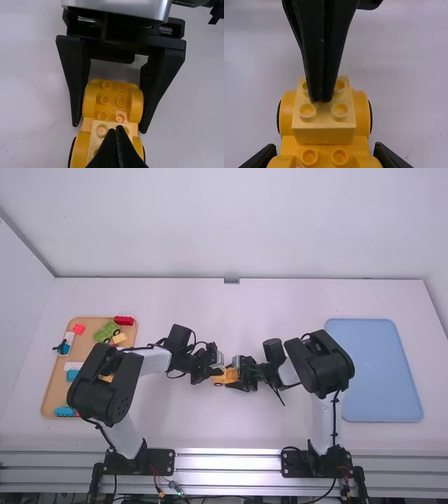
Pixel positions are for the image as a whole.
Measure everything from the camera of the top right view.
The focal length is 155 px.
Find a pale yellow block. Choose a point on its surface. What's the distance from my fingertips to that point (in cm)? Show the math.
Where the fingertips would meet: pixel (324, 152), depth ~ 9.5 cm
Pale yellow block: pixel (323, 134), depth ~ 7.7 cm
Ahead = object depth - fingertip depth = 7.7 - 9.5 = -1.8 cm
Right of the fingertips ~ 0.0 cm
Down from the fingertips ~ -1.5 cm
Straight-line distance = sqrt(ahead**2 + right**2 + down**2) = sqrt((-1.8)**2 + 0.0**2 + (-1.5)**2) = 2.3 cm
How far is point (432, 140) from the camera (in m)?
0.111
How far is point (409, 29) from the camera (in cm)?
22.5
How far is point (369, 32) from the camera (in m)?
0.222
